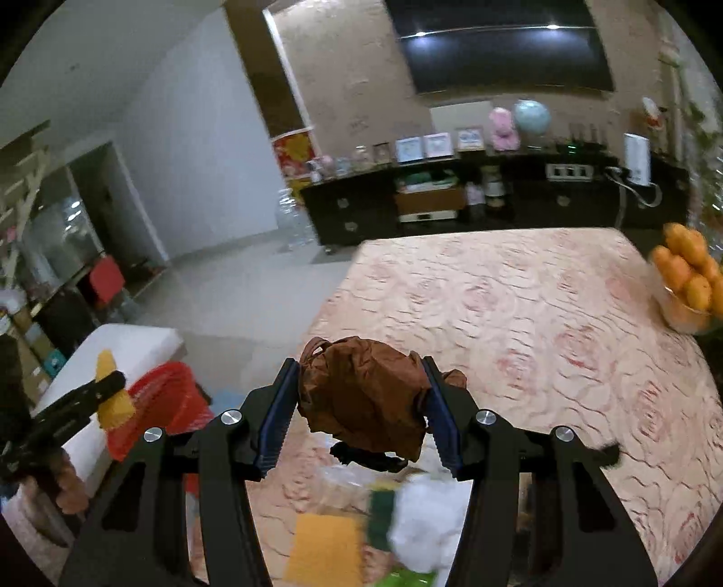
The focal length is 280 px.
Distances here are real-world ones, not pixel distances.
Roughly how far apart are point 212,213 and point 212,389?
6.687ft

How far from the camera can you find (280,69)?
136.9 centimetres

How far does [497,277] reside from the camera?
1.421 ft

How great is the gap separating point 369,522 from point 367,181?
4.586 feet

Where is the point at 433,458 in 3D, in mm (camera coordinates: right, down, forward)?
(62, 134, 200)

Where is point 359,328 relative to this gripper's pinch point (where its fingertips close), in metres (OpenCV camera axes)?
(0.000, 0.012, 0.303)

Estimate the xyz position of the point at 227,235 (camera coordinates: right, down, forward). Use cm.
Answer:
(-132.3, -62.3, 253.7)

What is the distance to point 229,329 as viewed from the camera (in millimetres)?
1371

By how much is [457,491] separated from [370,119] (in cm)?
183.1

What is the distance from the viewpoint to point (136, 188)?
2.542 metres

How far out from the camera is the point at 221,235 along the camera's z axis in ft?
8.402

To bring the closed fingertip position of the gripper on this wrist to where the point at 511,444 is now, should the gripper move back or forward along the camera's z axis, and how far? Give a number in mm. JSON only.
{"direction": "back", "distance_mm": 69}

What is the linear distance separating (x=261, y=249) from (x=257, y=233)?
261 millimetres

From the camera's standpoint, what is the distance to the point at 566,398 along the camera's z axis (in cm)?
22.8

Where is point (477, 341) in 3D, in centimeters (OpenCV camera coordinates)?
(15.6, 5.7, 34.1)

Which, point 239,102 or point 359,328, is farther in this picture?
point 239,102

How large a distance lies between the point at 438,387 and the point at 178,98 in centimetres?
298.2

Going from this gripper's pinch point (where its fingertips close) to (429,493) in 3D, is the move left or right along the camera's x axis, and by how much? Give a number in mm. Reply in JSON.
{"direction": "right", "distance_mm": 51}

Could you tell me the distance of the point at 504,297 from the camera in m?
0.388

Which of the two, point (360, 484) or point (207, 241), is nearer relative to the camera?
point (360, 484)

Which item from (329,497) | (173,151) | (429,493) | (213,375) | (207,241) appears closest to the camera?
(429,493)

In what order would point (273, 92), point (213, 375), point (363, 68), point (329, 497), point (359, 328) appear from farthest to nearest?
point (273, 92), point (363, 68), point (213, 375), point (359, 328), point (329, 497)

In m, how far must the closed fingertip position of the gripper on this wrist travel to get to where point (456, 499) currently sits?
0.166

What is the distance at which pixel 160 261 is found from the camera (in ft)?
10.458

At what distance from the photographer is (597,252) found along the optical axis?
391mm

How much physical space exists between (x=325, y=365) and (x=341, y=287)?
436 millimetres

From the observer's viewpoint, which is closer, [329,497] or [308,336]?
[329,497]
